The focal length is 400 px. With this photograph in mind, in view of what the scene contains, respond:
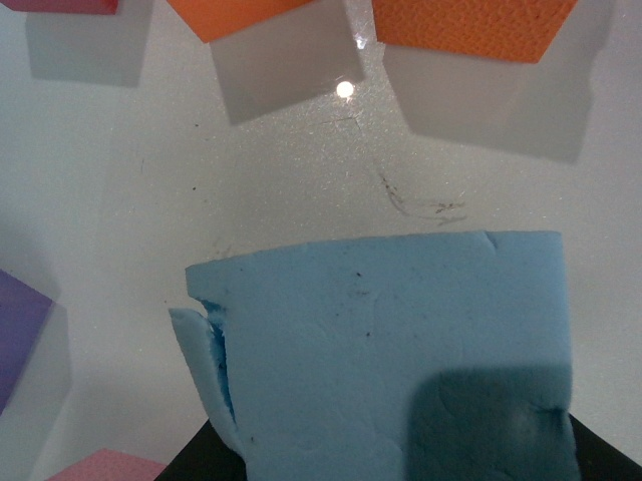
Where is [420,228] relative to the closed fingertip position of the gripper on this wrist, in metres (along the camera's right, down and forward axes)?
(0.029, -0.029, 0.051)

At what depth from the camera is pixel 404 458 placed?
0.197 feet

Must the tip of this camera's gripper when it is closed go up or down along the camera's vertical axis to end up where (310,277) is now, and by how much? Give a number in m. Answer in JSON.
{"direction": "up", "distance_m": 0.017}

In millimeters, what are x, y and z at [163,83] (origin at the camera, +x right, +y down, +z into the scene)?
(-71, -73, 178)

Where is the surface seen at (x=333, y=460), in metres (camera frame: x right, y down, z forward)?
(0.002, 0.033, 0.061)

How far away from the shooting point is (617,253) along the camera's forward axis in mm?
138

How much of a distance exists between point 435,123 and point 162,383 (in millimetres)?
153

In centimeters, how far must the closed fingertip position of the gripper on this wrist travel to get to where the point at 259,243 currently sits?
7.5

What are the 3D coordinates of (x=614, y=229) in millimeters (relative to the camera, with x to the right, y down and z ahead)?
(102, -5, 138)

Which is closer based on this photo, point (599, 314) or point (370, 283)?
point (370, 283)

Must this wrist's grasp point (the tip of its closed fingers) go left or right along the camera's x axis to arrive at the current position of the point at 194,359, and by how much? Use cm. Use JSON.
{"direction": "left", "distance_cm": 3.0}

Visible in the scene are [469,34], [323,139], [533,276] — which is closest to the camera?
[533,276]

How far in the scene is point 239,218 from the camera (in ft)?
0.545

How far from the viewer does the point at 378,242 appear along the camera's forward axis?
0.064m

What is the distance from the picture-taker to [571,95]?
14.3 cm

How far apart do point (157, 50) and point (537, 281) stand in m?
0.186

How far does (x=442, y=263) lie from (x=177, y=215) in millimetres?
138

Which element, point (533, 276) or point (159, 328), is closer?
point (533, 276)

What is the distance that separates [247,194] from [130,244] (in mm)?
58

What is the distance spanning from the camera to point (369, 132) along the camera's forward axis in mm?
157

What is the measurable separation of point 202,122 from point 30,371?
13.8 cm

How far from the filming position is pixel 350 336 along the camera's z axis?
0.203ft

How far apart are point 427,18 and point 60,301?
0.629 ft

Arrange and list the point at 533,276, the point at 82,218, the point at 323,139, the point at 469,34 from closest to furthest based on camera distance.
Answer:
1. the point at 533,276
2. the point at 469,34
3. the point at 323,139
4. the point at 82,218

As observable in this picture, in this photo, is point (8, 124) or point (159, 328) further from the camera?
point (8, 124)

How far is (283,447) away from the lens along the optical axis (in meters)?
0.062

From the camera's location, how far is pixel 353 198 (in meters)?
0.157
